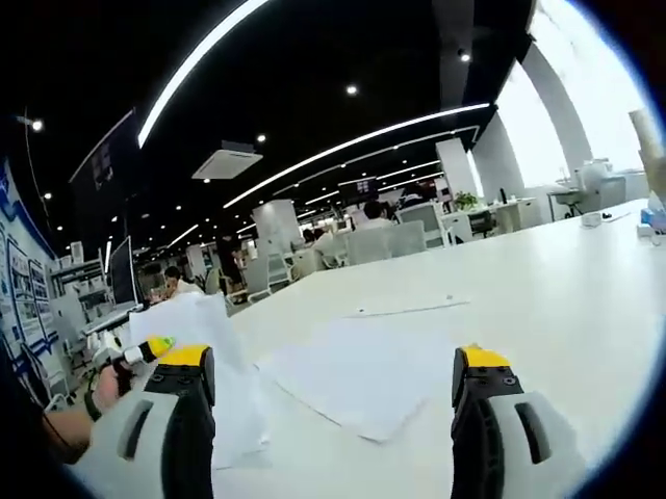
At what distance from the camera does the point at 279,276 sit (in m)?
3.435

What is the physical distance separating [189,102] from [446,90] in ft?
12.439

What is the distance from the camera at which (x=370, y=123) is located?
356.8 centimetres

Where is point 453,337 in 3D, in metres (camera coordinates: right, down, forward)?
(0.177, 0.125, 0.273)

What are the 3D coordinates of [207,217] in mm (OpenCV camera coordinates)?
(-3164, -883, 4852)

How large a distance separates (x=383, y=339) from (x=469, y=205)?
340.5cm

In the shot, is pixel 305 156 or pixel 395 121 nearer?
pixel 395 121

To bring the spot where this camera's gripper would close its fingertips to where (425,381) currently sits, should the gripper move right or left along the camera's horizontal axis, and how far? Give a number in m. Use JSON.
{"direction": "right", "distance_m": 0.096}

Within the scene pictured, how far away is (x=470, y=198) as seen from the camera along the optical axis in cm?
288.1

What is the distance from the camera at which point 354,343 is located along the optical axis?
35.7 cm

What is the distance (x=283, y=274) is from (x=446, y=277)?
123.67 inches

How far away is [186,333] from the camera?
0.291 m

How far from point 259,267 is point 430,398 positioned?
8.016 feet

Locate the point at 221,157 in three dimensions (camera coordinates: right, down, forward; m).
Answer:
(-1.695, -1.443, 2.792)

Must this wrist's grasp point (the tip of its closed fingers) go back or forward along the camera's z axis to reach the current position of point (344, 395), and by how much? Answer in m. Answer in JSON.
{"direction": "forward", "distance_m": 0.098}

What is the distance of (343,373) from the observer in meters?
0.275

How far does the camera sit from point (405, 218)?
2176 mm

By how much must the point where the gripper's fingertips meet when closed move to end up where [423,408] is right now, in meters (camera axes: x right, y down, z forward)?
(0.079, 0.102, 0.040)

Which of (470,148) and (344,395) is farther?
(470,148)

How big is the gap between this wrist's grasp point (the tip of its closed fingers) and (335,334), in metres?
0.304

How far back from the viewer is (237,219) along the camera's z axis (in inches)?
202.89

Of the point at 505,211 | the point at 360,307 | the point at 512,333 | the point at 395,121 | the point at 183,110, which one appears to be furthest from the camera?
the point at 395,121

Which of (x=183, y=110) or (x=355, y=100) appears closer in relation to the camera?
(x=183, y=110)

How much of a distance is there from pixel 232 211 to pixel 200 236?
1085 millimetres

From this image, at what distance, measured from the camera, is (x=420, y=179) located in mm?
5447

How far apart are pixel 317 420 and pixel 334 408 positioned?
0.026 meters

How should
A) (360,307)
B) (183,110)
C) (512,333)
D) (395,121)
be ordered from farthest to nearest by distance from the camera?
1. (395,121)
2. (183,110)
3. (360,307)
4. (512,333)
